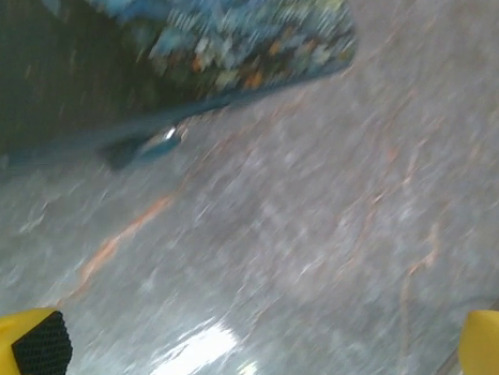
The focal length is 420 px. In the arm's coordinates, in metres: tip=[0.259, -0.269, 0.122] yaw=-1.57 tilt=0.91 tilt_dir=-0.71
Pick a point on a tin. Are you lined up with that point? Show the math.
Tin: pixel (187, 1)
Where the gripper would land, going straight down: (98, 295)
Error right in the picture ~ -0.002 m
Error up in the picture ~ 0.096 m
Picture right, in the arm's axes = (cos(yaw), sin(yaw)) = (cos(-1.57), sin(-1.57)) = (0.001, -1.000)
Picture up, in the arm's axes = (-sin(yaw), cos(yaw)) = (1.000, 0.001)
Move = error right * picture right + error up * picture up = -0.002 * (0.001, -1.000) + 0.096 * (1.000, 0.001) = (0.096, 0.002) m
New position = tip + move = (0.259, -0.269) + (0.096, 0.002) = (0.355, -0.267) m
Distance to move = sqrt(0.096**2 + 0.002**2) = 0.096 m
Lined up (within 0.02 m)? 0.096 >= 0.02, so no
